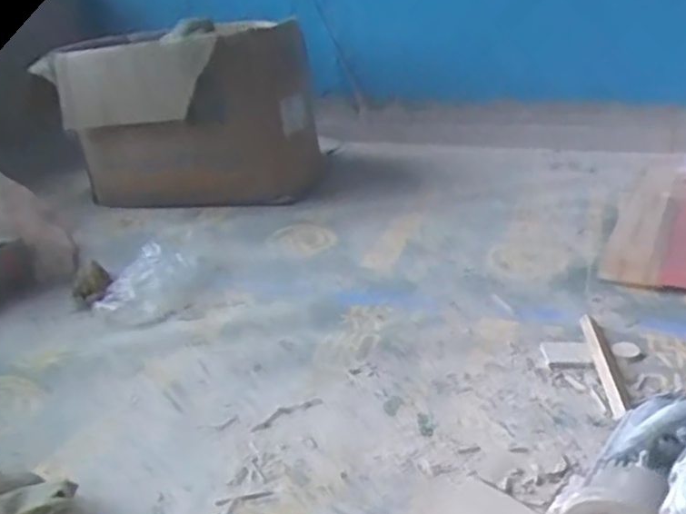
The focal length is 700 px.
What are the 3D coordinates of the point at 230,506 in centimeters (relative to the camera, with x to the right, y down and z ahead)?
(-13.1, 29.1, 81.9)

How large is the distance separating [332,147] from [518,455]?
1341mm

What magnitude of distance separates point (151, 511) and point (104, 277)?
543 mm

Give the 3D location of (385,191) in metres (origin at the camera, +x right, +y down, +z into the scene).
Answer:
(0.105, -0.162, 1.729)

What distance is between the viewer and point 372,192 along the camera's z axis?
5.620 feet

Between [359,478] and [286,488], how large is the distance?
8.9cm

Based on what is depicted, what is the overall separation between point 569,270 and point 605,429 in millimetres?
488

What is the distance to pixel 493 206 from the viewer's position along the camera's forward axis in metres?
1.671

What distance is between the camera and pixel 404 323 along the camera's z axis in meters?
1.167

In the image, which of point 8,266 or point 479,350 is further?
point 8,266

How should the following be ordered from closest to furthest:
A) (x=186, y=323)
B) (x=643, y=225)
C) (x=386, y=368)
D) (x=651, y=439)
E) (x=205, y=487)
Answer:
(x=651, y=439) → (x=205, y=487) → (x=386, y=368) → (x=186, y=323) → (x=643, y=225)

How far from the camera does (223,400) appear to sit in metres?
0.995

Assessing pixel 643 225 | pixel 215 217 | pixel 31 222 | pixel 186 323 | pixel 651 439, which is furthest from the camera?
pixel 215 217

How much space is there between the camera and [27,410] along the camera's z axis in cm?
100.1

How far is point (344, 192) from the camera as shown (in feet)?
5.500

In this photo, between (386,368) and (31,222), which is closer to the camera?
(386,368)

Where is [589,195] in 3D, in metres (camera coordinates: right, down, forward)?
(0.602, -0.150, 1.713)

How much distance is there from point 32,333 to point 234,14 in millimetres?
1026

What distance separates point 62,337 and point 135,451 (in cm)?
32.8

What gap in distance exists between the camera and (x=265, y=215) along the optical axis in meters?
1.612

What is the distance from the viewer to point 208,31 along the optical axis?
1.403 meters

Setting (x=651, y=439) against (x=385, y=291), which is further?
(x=385, y=291)

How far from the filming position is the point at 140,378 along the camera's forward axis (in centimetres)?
107.1
